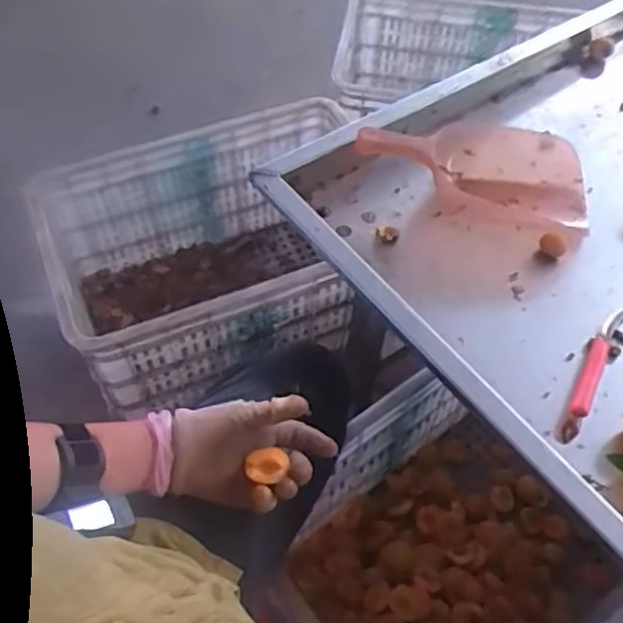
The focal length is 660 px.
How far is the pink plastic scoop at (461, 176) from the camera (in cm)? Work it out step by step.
Edge pixels: (356, 153), (584, 182)
Actual size ≈ 29.5 cm
Size in the image = √((584 − 356)² + (182 − 153)²) = 230 px
Depth = focal length × actual size ÷ size in the image = 660 × 29.5 ÷ 230 = 84.7 cm
